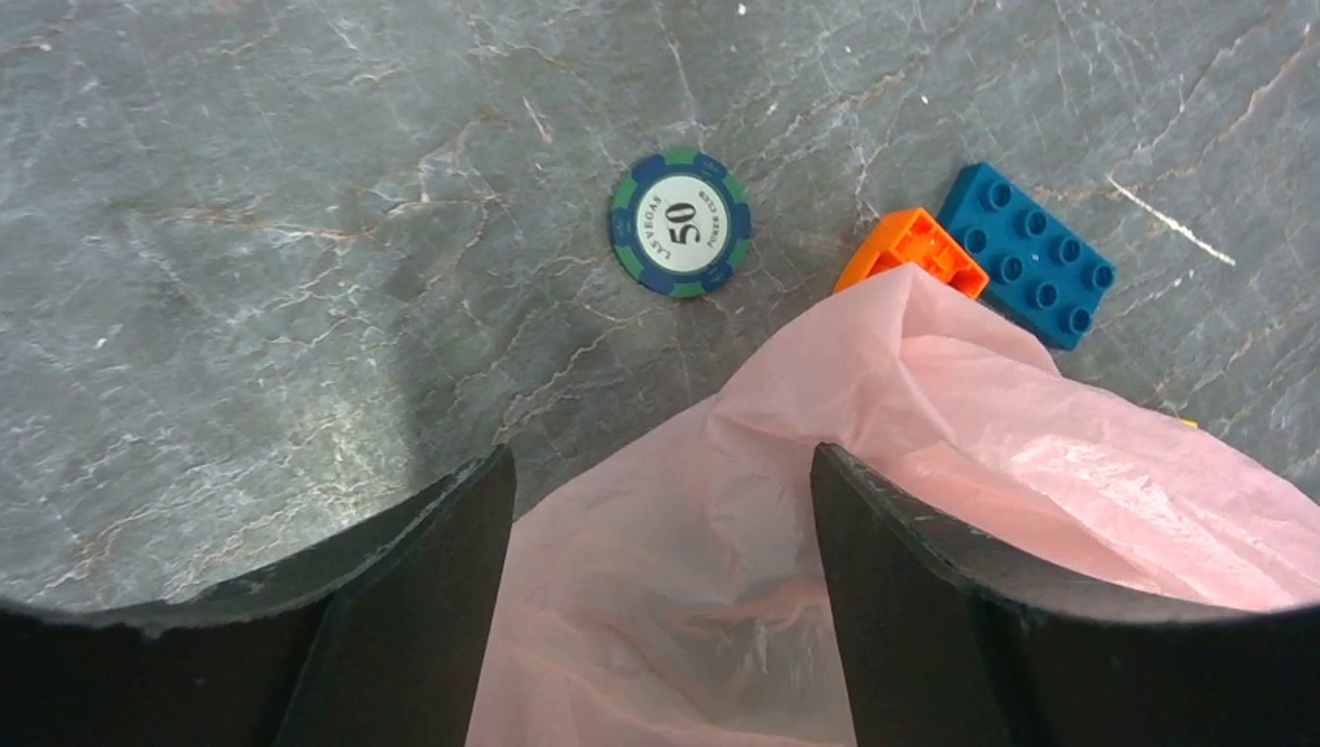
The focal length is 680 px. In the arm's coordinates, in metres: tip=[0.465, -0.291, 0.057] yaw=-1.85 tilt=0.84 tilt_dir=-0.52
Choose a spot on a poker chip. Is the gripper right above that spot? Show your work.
Poker chip: at (681, 213)
Going straight down, the gripper lands at: (629, 434)
Error right in the picture ≈ 0.015 m
Error up in the picture ≈ 0.059 m
Picture right, in the arm's axes = (cos(yaw), sin(yaw)) = (cos(-1.85), sin(-1.85)) = (-0.276, -0.961)
Picture up, in the arm's axes = (-sin(yaw), cos(yaw)) = (0.961, -0.276)
Move = error right × picture right + error up × picture up = 0.015 × (-0.276, -0.961) + 0.059 × (0.961, -0.276) = (0.053, -0.031) m
Target = tip + move = (0.465, -0.291) + (0.053, -0.031) = (0.518, -0.322) m
Distance to move = √(0.053² + (-0.031)²) = 0.061 m
Lined up (within 0.02 m)? 0.061 ≥ 0.02, so no
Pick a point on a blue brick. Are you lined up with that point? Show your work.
Blue brick: at (1051, 276)
Going straight down, the gripper lands at: (629, 434)
Error right in the picture ≈ 0.136 m
Error up in the picture ≈ 0.045 m
Picture right, in the arm's axes = (cos(yaw), sin(yaw)) = (cos(-1.85), sin(-1.85)) = (-0.276, -0.961)
Picture up, in the arm's axes = (-sin(yaw), cos(yaw)) = (0.961, -0.276)
Move = error right × picture right + error up × picture up = 0.136 × (-0.276, -0.961) + 0.045 × (0.961, -0.276) = (0.006, -0.143) m
Target = tip + move = (0.465, -0.291) + (0.006, -0.143) = (0.471, -0.434) m
Distance to move = √(0.006² + (-0.143)²) = 0.143 m
Lined up (within 0.02 m)? 0.143 ≥ 0.02, so no
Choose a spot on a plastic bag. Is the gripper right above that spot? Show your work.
Plastic bag: at (662, 646)
Going straight down, the gripper lands at: (629, 434)
Error right in the picture ≈ 0.001 m
Error up in the picture ≈ -0.044 m
Picture right, in the arm's axes = (cos(yaw), sin(yaw)) = (cos(-1.85), sin(-1.85)) = (-0.276, -0.961)
Picture up, in the arm's axes = (-sin(yaw), cos(yaw)) = (0.961, -0.276)
Move = error right × picture right + error up × picture up = 0.001 × (-0.276, -0.961) + (-0.044) × (0.961, -0.276) = (-0.043, 0.011) m
Target = tip + move = (0.465, -0.291) + (-0.043, 0.011) = (0.422, -0.280) m
Distance to move = √((-0.043)² + 0.011²) = 0.044 m
Lined up (within 0.02 m)? 0.044 ≥ 0.02, so no
